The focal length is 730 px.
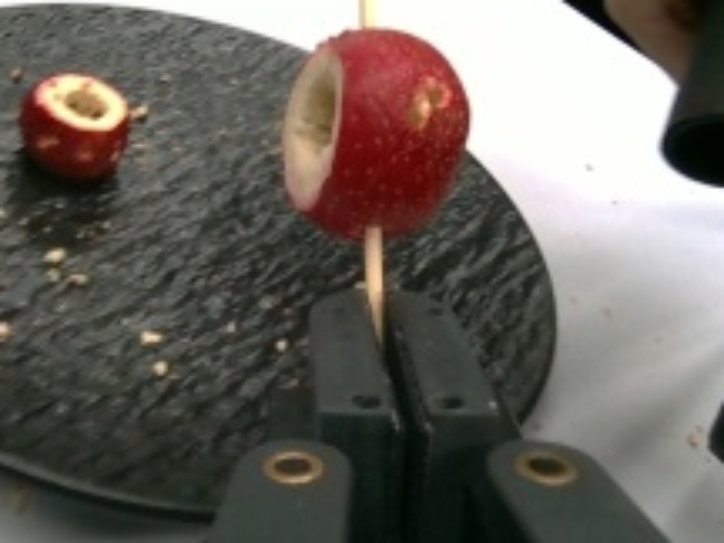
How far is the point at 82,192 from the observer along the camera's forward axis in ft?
0.661

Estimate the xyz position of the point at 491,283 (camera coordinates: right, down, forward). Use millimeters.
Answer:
(38, 4, 222)

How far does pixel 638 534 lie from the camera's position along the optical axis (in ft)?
0.202

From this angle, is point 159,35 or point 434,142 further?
point 159,35

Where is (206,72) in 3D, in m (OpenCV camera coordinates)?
(-0.057, -0.072, 0.265)

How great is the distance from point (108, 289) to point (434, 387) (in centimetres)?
12.0

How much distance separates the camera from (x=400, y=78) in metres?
0.086

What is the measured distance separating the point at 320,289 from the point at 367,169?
0.121 meters

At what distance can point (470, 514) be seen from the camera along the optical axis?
0.075 metres

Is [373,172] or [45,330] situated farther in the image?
[45,330]

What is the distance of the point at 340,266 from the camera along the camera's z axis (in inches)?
8.53

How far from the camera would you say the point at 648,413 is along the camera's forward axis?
9.08 inches

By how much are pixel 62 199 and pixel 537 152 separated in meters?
0.223

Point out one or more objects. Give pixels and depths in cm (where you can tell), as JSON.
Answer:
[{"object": "thin wooden skewer", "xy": [370, 269]}, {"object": "red cored fruit", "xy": [373, 132], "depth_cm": 8.6}]

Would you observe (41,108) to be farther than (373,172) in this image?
Yes

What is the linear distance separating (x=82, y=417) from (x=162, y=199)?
0.089 meters

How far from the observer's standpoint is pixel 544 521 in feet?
0.206

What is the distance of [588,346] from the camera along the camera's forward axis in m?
0.246
